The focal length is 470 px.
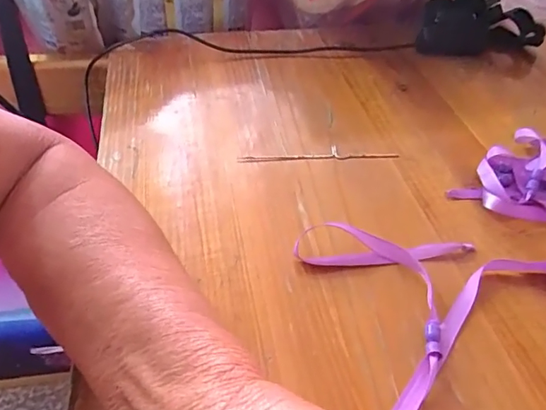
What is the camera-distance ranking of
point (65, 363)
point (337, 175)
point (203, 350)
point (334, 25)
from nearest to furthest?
point (203, 350)
point (337, 175)
point (334, 25)
point (65, 363)

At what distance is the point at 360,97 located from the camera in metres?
0.428

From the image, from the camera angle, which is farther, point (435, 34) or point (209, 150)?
point (435, 34)

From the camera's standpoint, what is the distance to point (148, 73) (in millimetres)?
466

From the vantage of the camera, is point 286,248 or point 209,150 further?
point 209,150

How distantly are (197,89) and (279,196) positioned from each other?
165mm

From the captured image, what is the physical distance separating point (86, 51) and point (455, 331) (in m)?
0.502

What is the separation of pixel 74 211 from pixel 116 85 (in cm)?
25.7

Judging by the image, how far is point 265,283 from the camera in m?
0.283

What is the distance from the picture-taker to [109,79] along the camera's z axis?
460mm

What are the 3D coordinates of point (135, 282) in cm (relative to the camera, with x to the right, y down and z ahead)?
(-5.6, 3.2, 19.5)

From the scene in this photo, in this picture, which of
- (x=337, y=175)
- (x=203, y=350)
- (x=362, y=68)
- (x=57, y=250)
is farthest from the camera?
(x=362, y=68)

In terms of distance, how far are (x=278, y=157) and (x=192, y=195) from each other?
0.247 feet

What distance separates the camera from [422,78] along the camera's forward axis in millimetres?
472

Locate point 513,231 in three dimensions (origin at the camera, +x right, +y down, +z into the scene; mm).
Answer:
(163, 18, 313)

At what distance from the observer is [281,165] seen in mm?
357

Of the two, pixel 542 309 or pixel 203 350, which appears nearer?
pixel 203 350

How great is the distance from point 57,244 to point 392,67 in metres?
0.377

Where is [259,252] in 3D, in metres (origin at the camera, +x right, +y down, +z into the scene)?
(-0.008, 0.030, 0.297)

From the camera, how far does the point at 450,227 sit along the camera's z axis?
32.4 centimetres

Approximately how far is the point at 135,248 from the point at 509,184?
0.269 m

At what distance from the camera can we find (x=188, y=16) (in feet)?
1.854

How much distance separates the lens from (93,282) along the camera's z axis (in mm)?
201
